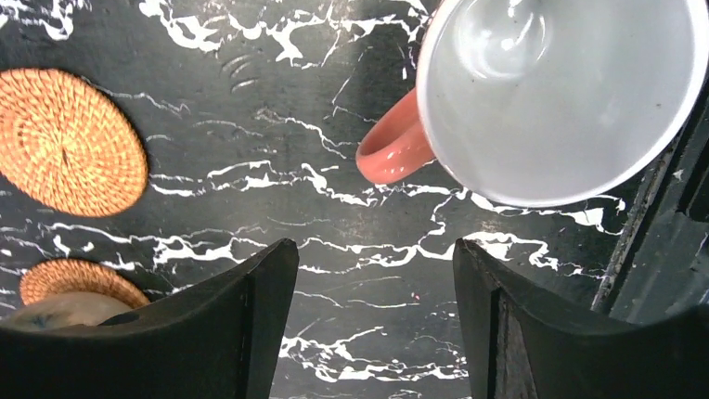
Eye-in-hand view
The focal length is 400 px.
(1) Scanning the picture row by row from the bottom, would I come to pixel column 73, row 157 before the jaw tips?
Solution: No.
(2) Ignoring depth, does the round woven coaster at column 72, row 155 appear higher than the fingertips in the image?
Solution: Yes.
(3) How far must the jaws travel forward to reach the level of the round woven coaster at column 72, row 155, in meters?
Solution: Something like 0.102 m.
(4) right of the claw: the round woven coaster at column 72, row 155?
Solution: No
